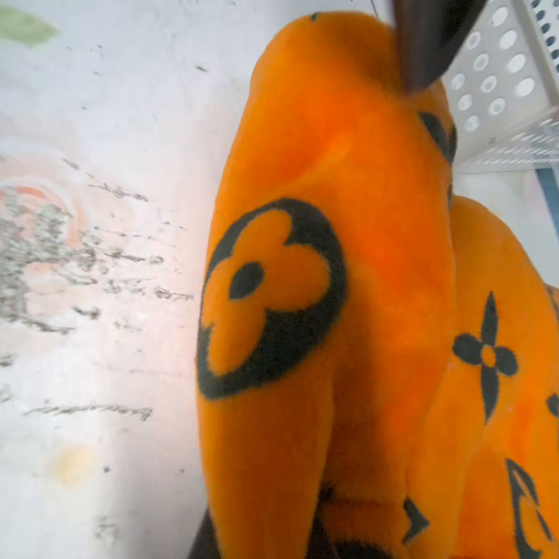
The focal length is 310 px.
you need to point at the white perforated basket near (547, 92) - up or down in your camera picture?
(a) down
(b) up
(b)
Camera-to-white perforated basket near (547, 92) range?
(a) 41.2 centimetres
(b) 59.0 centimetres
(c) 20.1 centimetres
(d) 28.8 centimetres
(c)
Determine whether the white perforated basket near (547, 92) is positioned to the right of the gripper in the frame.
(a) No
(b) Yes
(b)
